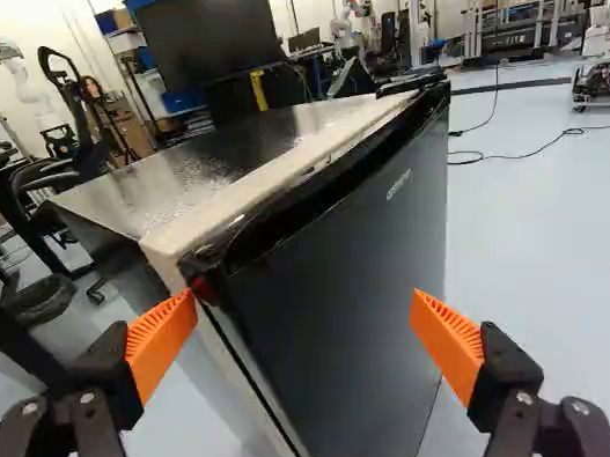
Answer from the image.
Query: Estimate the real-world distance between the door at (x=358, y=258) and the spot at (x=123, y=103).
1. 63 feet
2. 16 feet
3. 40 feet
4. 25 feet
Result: 2
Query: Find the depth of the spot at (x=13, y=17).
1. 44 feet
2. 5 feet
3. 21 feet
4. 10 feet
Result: 4
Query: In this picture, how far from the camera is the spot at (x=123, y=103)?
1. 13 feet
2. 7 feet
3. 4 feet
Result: 1
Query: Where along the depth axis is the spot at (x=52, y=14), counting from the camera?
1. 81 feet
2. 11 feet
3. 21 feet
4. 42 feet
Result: 2
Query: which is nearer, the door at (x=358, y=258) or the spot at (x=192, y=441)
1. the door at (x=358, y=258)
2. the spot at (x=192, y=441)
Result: 1
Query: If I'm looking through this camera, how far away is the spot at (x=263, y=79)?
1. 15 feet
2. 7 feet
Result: 1
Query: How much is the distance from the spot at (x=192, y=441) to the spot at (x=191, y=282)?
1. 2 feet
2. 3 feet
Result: 2
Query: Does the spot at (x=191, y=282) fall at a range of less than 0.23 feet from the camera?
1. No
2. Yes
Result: 1
